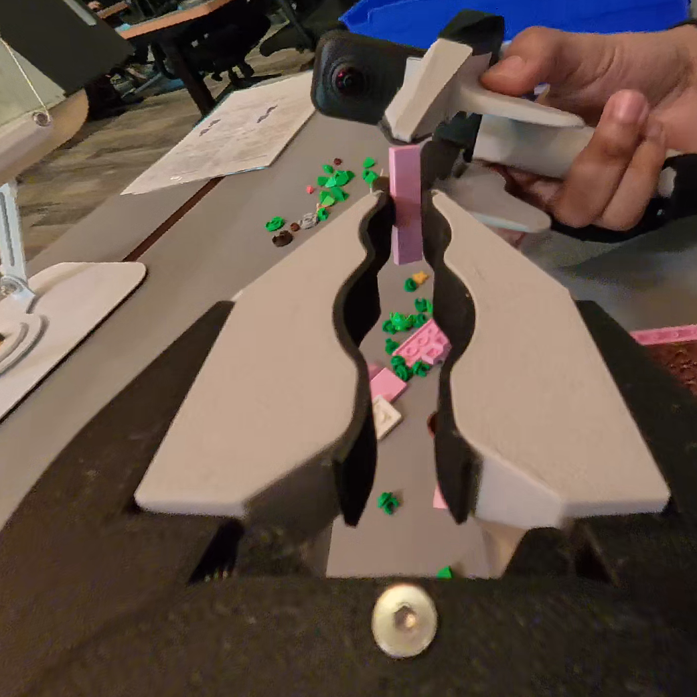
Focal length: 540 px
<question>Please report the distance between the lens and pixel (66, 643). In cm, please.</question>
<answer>6.2 centimetres</answer>
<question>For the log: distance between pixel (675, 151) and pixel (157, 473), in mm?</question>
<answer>255 millimetres</answer>
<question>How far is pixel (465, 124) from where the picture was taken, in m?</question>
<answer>0.227 metres</answer>
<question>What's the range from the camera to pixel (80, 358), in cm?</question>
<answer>42.4 centimetres</answer>
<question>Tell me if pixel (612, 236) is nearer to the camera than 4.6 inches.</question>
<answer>no</answer>
